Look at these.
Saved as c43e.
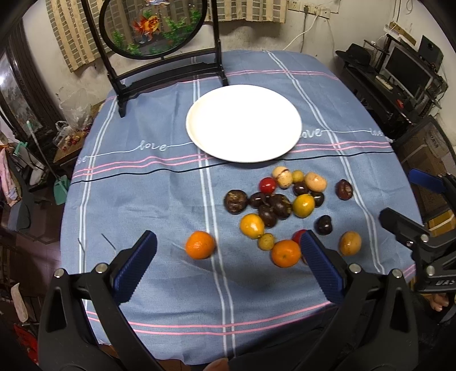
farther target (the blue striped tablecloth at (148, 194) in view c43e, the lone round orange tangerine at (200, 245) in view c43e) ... The blue striped tablecloth.
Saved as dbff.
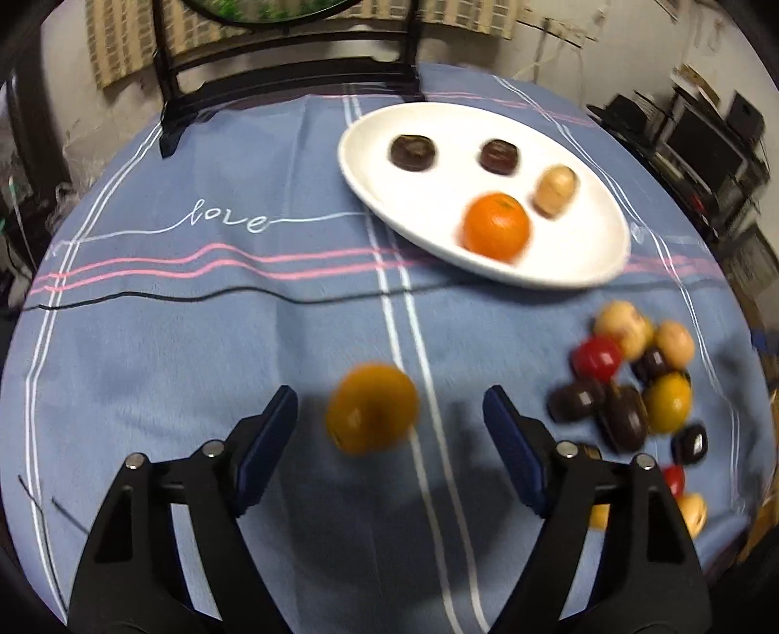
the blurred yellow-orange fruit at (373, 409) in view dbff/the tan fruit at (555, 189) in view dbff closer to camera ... The blurred yellow-orange fruit.
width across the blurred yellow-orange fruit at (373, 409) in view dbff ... 0.040m.
